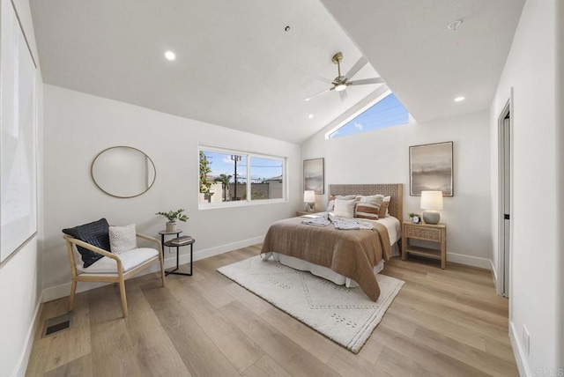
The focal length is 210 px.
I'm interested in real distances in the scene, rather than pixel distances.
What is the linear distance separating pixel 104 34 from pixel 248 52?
4.74 ft

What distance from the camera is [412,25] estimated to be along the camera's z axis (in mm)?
1639

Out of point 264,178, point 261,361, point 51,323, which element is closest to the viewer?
point 261,361

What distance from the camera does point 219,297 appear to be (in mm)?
2393

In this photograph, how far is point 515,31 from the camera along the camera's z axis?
5.34 feet

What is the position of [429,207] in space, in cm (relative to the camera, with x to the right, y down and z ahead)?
(232, 30, 323)

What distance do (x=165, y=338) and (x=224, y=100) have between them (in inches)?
122

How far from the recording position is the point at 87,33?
1.99 meters

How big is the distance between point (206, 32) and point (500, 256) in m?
4.15

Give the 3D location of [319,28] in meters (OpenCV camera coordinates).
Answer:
(0.45, -1.90, 2.45)

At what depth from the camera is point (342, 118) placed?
4746mm

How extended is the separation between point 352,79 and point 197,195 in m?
3.40

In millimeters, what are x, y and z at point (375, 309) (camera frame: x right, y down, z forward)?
(954, 1232, 2092)

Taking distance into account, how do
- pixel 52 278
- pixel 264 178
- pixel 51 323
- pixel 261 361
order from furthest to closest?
pixel 264 178, pixel 52 278, pixel 51 323, pixel 261 361

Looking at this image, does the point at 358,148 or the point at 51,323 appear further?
the point at 358,148

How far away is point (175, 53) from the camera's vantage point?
2344 millimetres

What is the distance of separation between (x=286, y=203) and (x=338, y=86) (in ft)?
10.1

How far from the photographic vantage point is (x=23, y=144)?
1490mm

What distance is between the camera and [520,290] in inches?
59.0

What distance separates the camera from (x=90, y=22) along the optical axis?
1.91 metres

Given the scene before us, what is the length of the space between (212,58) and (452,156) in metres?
3.92

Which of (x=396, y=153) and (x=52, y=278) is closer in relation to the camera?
(x=52, y=278)

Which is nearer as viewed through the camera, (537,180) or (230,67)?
(537,180)
